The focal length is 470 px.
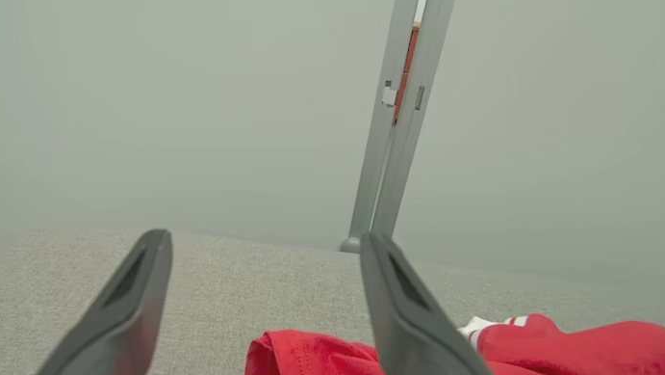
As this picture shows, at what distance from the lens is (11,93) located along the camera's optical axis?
0.69 meters

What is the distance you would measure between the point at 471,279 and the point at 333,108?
0.35 metres

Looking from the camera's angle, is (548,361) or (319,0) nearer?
(548,361)

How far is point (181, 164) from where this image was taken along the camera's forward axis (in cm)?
75.2

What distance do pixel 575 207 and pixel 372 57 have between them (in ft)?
1.36

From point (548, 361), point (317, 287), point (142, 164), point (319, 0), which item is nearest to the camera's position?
point (548, 361)

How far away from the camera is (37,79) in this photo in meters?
0.69

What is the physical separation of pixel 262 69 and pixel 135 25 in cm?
19.9

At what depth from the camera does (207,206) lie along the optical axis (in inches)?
30.71

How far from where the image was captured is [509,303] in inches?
17.74

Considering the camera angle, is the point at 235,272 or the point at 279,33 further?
the point at 279,33

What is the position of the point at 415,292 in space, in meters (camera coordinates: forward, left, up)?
(0.092, -0.015, -0.020)

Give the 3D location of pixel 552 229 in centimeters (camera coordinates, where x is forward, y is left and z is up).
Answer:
(83.7, -35.8, -7.2)

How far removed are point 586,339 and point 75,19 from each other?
730mm

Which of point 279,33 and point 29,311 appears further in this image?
point 279,33

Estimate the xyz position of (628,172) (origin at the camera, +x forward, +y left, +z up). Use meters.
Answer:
(0.809, -0.455, 0.022)

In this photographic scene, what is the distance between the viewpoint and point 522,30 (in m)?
0.72

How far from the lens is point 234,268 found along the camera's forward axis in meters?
0.42

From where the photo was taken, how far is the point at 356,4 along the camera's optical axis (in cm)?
69.4

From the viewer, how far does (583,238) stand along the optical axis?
33.26 inches

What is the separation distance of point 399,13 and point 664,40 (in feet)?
1.23

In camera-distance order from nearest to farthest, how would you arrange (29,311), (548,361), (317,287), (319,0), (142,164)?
(548,361) → (29,311) → (317,287) → (319,0) → (142,164)

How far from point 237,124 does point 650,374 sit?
23.47 inches
